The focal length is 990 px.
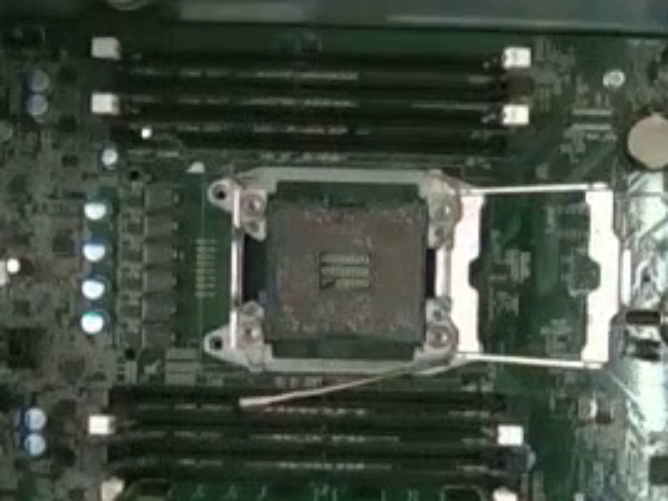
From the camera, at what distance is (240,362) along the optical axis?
1.202 ft

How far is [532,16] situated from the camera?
14.06 inches

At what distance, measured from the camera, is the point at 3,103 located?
0.37m

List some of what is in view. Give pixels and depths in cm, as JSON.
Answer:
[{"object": "motherboard", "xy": [292, 397], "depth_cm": 36.3}]

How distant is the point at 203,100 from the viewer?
0.37m

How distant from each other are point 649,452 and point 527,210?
0.10 m

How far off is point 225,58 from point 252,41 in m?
0.01

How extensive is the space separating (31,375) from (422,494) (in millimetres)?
151

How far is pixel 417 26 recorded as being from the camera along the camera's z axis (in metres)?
0.37

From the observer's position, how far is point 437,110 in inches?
14.50

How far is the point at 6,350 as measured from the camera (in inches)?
14.29

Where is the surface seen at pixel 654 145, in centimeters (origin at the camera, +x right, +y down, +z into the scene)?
(11.8, -3.9, 36.6)

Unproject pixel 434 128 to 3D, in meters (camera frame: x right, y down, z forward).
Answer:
(0.038, -0.045, 0.370)

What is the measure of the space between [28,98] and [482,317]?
185mm

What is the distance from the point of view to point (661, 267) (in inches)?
14.59
